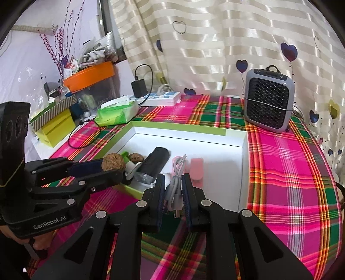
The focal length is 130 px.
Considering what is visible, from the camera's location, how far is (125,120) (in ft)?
1.144

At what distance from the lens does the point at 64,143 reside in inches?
14.13

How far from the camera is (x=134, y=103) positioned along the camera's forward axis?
38.3cm

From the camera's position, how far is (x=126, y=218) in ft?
0.209

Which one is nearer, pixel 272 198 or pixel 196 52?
pixel 272 198

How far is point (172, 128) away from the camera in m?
0.256

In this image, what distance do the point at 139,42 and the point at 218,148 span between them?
1.559ft

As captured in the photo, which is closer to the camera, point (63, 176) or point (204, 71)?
point (63, 176)

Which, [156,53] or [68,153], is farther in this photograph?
[156,53]

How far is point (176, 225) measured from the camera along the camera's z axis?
0.137 meters

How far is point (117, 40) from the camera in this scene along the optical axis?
0.486m

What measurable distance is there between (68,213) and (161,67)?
1.723 ft

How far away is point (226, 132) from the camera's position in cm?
21.5

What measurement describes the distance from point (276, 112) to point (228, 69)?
224mm

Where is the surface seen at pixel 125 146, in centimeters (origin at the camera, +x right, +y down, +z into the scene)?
(-10.1, 0.5, 27.6)

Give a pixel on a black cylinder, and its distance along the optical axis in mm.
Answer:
(155, 161), 202 mm

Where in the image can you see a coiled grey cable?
(175,182)

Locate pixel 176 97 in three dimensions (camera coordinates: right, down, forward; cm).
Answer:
(1.6, -15.8, 42.7)

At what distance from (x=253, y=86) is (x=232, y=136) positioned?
12.9 centimetres
